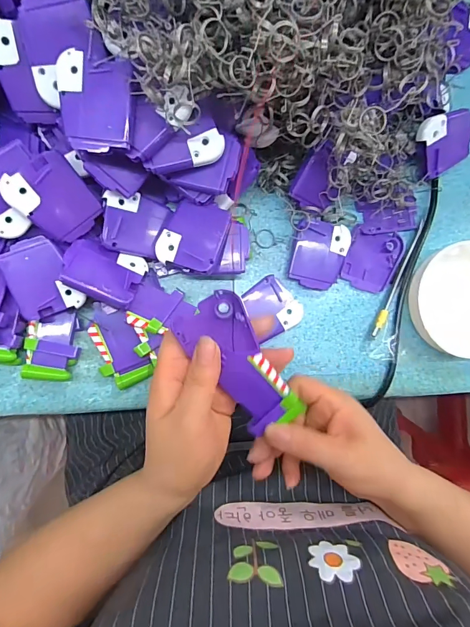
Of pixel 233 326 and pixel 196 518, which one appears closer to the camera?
pixel 233 326

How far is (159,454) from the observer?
24.7cm

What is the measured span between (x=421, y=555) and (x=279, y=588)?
0.358 feet

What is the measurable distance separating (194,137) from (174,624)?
31.9 cm

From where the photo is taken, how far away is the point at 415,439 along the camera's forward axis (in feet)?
3.502

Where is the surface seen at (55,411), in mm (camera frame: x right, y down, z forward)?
(-160, 87, 330)

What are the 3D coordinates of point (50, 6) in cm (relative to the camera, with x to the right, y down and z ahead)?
(-12.0, -20.0, 24.2)

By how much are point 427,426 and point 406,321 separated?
0.931 metres

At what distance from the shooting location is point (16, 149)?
0.272m

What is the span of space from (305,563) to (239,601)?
0.171 ft

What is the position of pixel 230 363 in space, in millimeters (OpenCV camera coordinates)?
(-3, 36, 269)

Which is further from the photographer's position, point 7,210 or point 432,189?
point 432,189

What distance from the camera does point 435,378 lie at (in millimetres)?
370

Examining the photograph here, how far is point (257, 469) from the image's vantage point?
0.293 metres

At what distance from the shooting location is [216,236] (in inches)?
12.25

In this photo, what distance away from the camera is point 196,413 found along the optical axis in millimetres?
241

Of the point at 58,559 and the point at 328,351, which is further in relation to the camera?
the point at 328,351

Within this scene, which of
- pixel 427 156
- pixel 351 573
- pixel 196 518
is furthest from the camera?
pixel 427 156

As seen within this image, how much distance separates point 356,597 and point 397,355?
0.202 metres

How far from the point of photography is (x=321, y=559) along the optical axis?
0.257 meters

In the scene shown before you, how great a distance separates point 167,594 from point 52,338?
8.23 inches

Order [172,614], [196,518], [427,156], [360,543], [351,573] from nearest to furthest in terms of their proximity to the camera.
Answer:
[172,614]
[351,573]
[360,543]
[196,518]
[427,156]

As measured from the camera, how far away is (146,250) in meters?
0.328
